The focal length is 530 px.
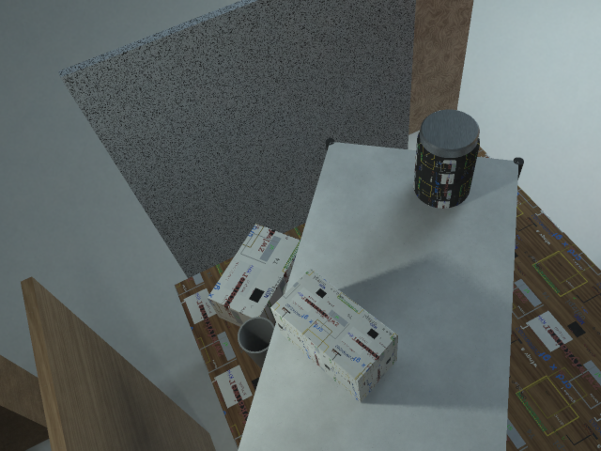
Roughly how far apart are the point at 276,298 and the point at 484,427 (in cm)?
49.7

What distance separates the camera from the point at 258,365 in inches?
37.12

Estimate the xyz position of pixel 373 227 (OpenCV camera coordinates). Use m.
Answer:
(0.097, 0.003, 0.703)

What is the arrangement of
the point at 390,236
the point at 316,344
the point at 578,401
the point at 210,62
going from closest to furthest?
the point at 316,344
the point at 390,236
the point at 578,401
the point at 210,62

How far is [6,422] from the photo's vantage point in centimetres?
169.4

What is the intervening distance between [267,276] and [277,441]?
0.433m

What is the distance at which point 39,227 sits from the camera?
8.058ft

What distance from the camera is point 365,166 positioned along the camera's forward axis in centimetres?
76.3

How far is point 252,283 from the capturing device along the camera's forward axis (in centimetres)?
97.3

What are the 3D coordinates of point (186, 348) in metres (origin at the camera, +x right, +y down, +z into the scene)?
(-0.434, 0.466, 2.025)

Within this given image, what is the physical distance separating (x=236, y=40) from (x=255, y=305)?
1.745ft

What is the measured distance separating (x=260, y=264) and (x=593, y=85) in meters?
2.242

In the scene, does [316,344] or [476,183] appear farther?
[476,183]

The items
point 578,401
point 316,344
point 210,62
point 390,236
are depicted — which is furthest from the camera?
point 210,62

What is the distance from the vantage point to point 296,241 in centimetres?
101.1

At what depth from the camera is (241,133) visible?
49.68 inches

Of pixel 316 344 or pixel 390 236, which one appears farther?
pixel 390 236

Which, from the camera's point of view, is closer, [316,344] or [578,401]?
[316,344]

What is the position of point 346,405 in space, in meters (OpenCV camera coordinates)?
(0.050, 0.196, 0.578)

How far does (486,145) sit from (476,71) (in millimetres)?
497

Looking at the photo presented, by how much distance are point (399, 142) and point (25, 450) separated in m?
1.664

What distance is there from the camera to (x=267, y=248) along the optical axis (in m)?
1.012

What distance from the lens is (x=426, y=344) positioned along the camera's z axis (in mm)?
605
